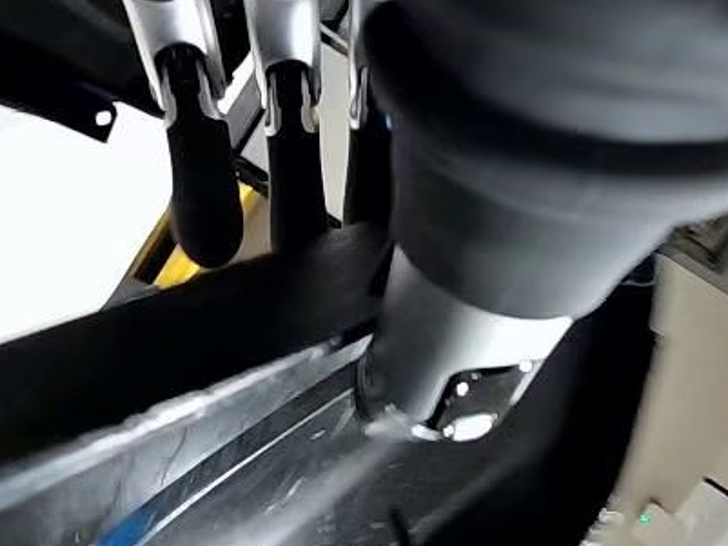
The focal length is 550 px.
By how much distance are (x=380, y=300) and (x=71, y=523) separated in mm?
65

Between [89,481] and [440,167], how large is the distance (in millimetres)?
74

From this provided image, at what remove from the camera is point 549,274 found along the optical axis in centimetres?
7.0

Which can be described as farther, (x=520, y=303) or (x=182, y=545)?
(x=182, y=545)

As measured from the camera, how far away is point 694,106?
0.055 m

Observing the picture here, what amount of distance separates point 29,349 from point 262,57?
0.310 ft

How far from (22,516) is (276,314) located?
0.050m

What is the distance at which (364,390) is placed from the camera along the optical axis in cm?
11.9

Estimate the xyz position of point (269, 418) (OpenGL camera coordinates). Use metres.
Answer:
(-0.018, -0.028, -0.107)

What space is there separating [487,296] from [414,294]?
0.013 meters

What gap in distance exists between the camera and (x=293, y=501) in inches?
5.34

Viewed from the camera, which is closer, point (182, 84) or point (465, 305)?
point (465, 305)

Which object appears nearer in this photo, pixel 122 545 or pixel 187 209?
pixel 122 545

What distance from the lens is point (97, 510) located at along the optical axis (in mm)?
95

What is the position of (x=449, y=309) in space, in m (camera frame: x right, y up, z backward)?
(0.012, -0.005, -0.082)

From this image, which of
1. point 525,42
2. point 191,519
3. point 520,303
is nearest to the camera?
point 525,42

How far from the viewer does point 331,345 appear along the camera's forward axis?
0.106 metres

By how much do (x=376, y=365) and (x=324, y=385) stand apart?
0.013m

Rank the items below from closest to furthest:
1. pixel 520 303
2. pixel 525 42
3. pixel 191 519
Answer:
pixel 525 42 < pixel 520 303 < pixel 191 519

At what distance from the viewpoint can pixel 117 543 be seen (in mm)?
103

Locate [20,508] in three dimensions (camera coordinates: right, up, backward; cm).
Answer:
(-5.1, -3.5, -8.4)

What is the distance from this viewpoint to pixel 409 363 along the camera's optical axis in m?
0.095

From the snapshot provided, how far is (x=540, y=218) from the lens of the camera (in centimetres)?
6.1
